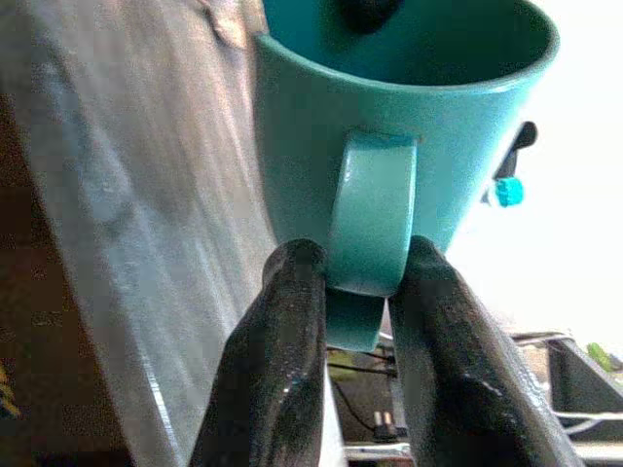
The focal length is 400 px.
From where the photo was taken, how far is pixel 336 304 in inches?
3.52

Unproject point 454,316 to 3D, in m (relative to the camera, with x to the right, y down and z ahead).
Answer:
(0.023, 0.015, 0.064)

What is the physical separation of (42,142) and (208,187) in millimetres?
78

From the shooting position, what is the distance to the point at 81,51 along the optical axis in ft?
0.389

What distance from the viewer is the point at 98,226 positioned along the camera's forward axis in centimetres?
12.4

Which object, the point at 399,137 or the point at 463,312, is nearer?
the point at 463,312

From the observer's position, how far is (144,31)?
6.16 inches

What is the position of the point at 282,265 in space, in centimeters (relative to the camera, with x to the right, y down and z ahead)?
(-0.6, 0.8, 8.0)

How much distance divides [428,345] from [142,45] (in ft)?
0.497

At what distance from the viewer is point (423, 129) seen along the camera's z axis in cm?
8.6

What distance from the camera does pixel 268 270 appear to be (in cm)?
8.3

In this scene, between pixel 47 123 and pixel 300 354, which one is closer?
pixel 300 354

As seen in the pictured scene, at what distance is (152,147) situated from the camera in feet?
0.482

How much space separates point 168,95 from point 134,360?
0.106 metres

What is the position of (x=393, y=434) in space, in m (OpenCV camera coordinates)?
(0.112, 0.290, 0.543)

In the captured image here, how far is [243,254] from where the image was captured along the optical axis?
0.716 ft

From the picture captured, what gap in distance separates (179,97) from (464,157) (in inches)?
5.19

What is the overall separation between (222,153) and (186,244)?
79 millimetres

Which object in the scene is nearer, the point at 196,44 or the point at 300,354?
the point at 300,354

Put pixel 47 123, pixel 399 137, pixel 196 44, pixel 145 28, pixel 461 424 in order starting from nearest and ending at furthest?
1. pixel 461 424
2. pixel 399 137
3. pixel 47 123
4. pixel 145 28
5. pixel 196 44

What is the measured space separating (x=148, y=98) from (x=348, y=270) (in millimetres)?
115

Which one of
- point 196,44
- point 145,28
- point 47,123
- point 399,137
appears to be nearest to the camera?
point 399,137

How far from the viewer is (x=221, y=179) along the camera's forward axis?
0.210 m
